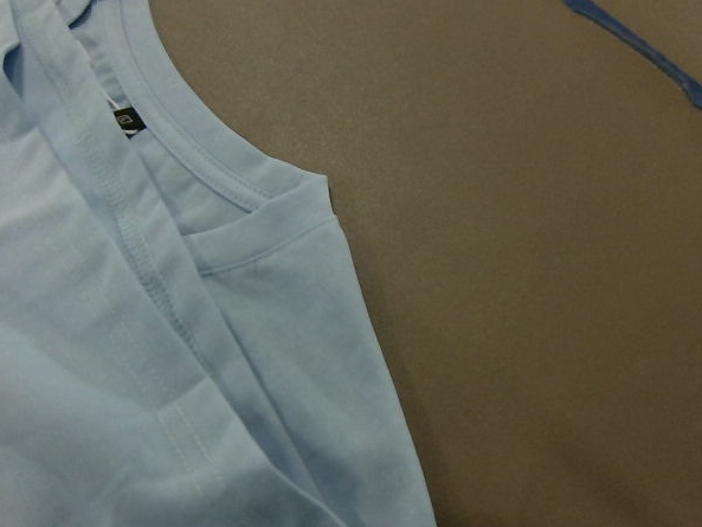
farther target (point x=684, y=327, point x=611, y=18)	Point x=611, y=18.
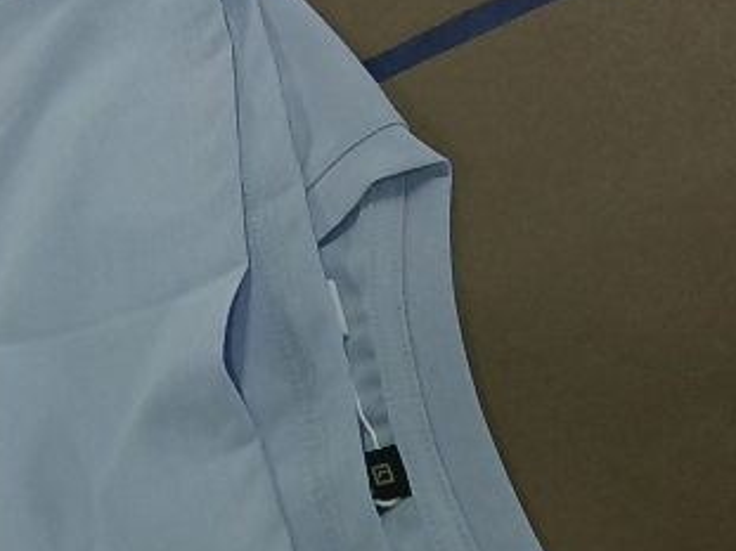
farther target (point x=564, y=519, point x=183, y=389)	Point x=183, y=389.
